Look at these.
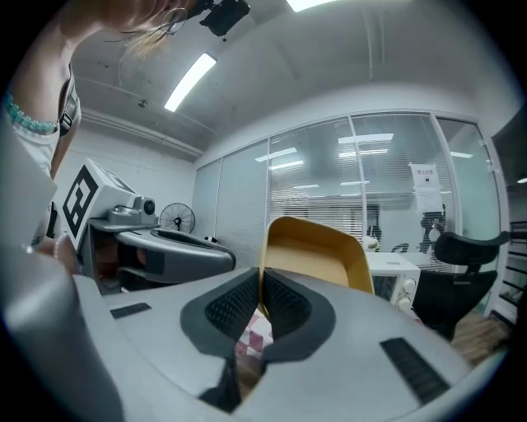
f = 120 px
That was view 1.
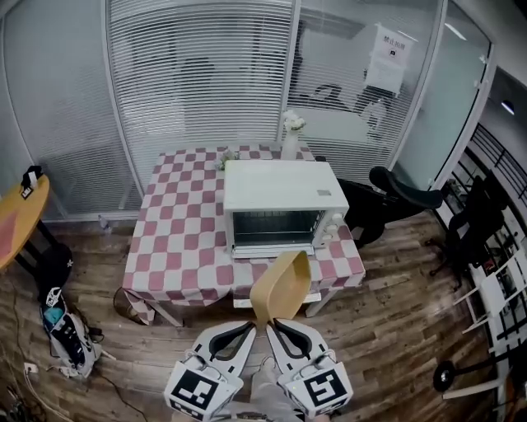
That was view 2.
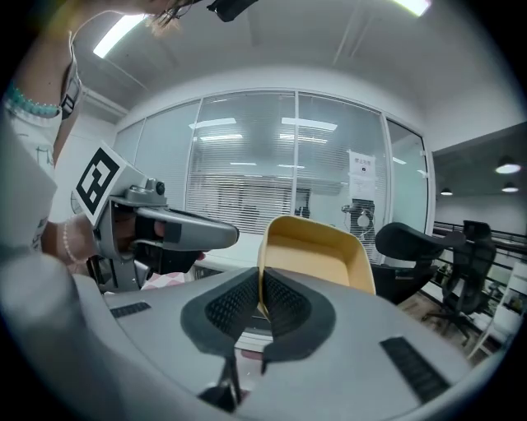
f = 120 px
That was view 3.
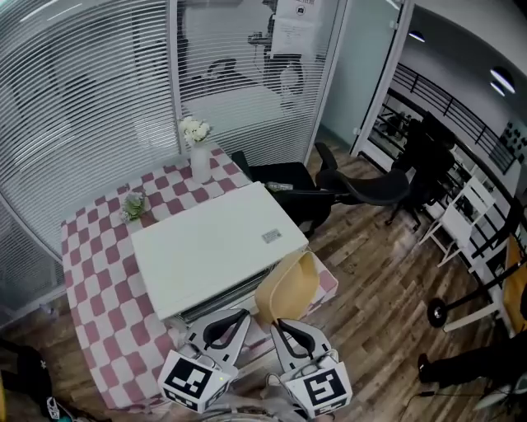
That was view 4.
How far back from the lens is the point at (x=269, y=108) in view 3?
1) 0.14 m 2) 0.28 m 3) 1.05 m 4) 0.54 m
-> 3) 1.05 m
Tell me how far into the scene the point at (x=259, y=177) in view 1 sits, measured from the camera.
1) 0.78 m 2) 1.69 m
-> 2) 1.69 m
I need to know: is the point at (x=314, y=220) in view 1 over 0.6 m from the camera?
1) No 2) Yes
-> 2) Yes
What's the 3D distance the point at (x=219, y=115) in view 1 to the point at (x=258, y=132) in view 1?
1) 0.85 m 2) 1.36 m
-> 2) 1.36 m
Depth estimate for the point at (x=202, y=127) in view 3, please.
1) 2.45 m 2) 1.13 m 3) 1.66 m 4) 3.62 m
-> 2) 1.13 m
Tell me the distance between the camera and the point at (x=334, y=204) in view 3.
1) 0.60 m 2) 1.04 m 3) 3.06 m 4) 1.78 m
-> 2) 1.04 m
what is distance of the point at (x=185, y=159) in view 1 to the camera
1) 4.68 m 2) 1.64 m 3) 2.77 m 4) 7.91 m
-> 3) 2.77 m
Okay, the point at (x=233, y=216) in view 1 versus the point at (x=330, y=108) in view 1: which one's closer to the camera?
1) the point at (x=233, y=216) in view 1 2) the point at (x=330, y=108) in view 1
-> 2) the point at (x=330, y=108) in view 1
